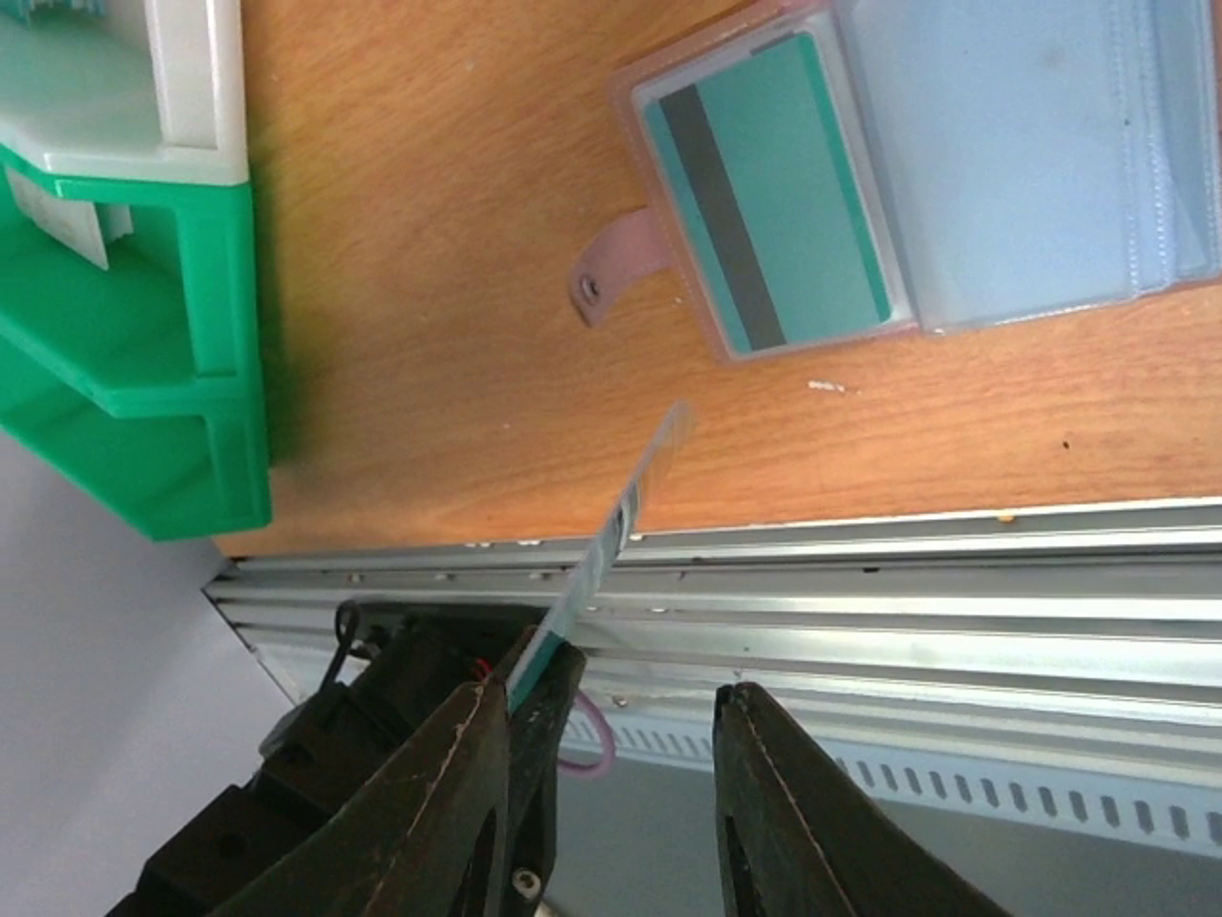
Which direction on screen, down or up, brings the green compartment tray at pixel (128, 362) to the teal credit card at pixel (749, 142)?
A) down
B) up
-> B)
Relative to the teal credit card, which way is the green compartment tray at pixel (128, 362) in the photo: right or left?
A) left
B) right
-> A)
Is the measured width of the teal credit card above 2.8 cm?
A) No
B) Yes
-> B)
